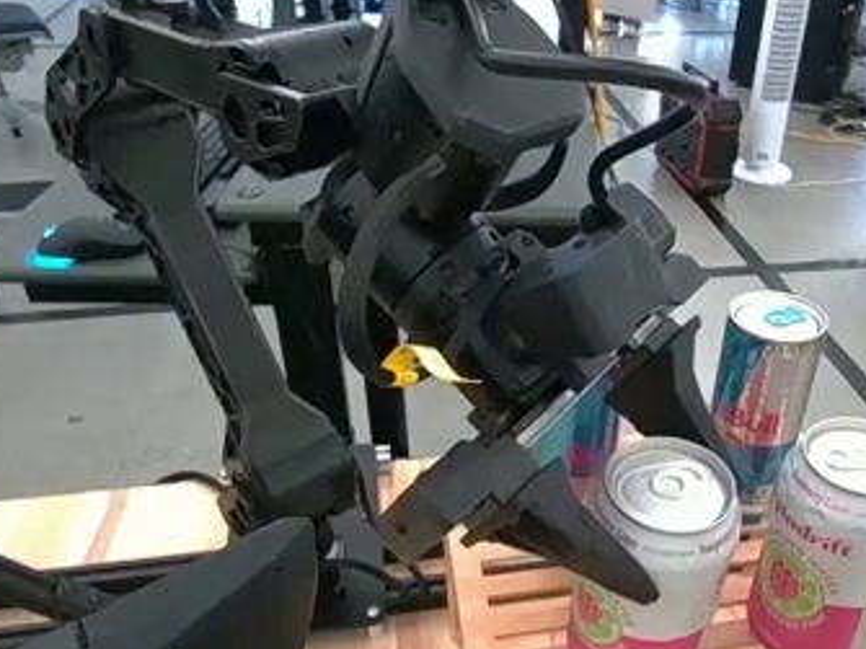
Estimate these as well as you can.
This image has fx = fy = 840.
Q1. What's the approach distance from the fingertips to the blue-and-red can at x=771, y=376? Measure in centimetres. Round it.
A1. 32 centimeters

Q2. Need the left-right offset of the blue-and-red can at x=771, y=376 wrt the fingertips. Measure in centimetres. Round it.
A2. right 11 centimeters

